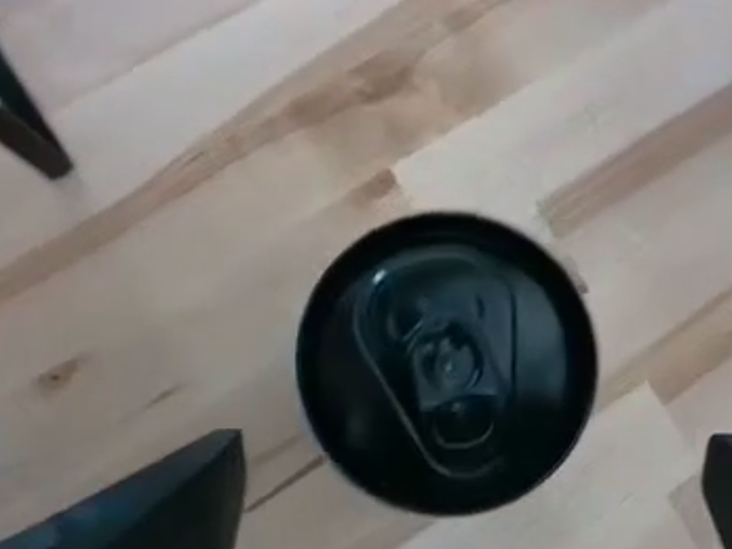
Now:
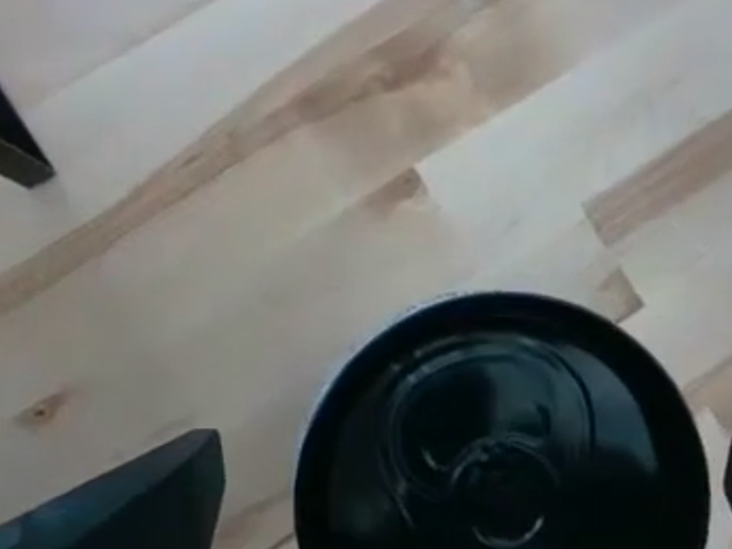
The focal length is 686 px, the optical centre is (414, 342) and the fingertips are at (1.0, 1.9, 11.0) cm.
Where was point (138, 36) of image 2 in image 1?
[151, 51]
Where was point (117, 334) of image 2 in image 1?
[127, 309]
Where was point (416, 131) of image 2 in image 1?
[392, 138]
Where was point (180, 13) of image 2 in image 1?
[189, 32]
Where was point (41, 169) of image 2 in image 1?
[63, 160]
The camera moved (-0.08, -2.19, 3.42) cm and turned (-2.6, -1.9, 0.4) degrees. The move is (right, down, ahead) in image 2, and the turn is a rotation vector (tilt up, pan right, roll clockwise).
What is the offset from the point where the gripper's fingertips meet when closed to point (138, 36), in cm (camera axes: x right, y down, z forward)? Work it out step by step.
Same point in image 1: (151, 51)
Lens distortion: small
Corrected for the turn = (151, 51) rotated by (2.6, 1.9, -0.4) degrees = (170, 19)
Parallax in x = 170 - 138 = 32 px
Pixels from centre = 170 - 414 = -244 px
Depth = (focal length * move right - pixels from centre * move ahead) / parallax = (686 * (-0.08) - (-244) * 3.42) / 32 = (-54.88 - (-834.48)) / 32 = 779.6 / 32 = 24.4 cm
Right of the camera = (x - centre x) * depth / focal length = (138 - 414) * 24.4 / 686 = -9.8 cm
Down from the camera = (y - centre y) * depth / focal length = (36 - 342) * 24.4 / 686 = -10.9 cm
Offset = (right, down, depth) - fingertips = (-9.8, -10.9, 24.4) - (1.0, 1.9, 11.0) = (-10.8, -12.8, 13.4) cm
Is that point where the fingertips would close? no
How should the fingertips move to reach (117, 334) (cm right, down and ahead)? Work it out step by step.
Same point in image 1: (127, 309)
Lens distortion: small
Corrected for the turn = (127, 309) rotated by (2.6, 1.9, -0.4) degrees = (152, 280)
Parallax in y = 280 - 334 = -54 px
Pixels from centre = 280 - 342 = -62 px
Depth = (focal length * move down - pixels from centre * move ahead) / parallax = (686 * (-2.19) - (-62) * 3.42) / (-54) = (-1502.34 - (-212.04)) / (-54) = -1290.3 / (-54) = 23.9 cm
Right of the camera = (x - centre x) * depth / focal length = (117 - 414) * 23.9 / 686 = -10.3 cm
Down from the camera = (y - centre y) * depth / focal length = (334 - 342) * 23.9 / 686 = -0.3 cm
Offset = (right, down, depth) - fingertips = (-10.3, -0.3, 23.9) - (1.0, 1.9, 11.0) = (-11.3, -2.2, 12.9) cm
Is that point where the fingertips would close? no
